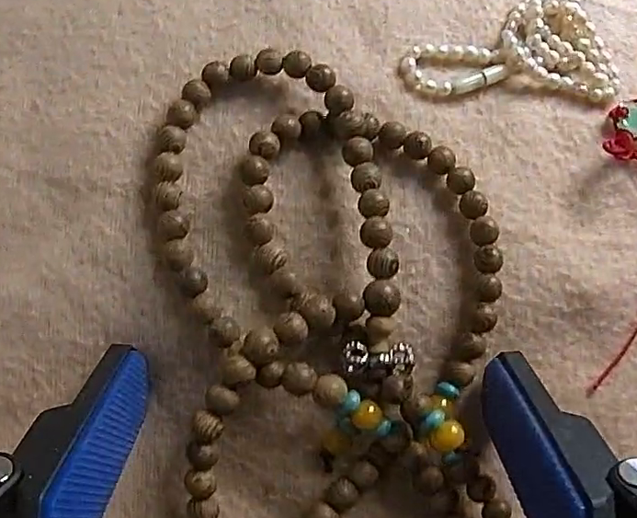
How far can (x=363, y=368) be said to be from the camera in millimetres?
111

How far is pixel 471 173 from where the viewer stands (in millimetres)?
126

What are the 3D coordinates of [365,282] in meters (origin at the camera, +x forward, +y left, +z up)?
(0.122, -0.010, -0.005)

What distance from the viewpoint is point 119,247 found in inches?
4.60

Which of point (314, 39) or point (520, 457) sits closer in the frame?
point (520, 457)

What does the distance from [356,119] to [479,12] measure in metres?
0.06

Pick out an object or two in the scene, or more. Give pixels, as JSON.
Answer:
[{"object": "long brown wooden bead strand", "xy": [314, 310]}]

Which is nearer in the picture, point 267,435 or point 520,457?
point 520,457

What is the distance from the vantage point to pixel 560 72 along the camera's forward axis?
0.470 ft

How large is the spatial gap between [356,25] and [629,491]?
0.399 ft

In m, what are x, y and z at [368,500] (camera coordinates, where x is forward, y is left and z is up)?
(0.114, -0.011, -0.052)

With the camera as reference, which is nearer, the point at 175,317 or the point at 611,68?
the point at 175,317

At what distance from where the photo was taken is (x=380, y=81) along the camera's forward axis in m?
0.13

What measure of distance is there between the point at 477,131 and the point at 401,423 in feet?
0.24

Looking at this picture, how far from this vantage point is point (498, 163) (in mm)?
133

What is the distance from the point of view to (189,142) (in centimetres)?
12.4

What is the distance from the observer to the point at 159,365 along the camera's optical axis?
113 millimetres
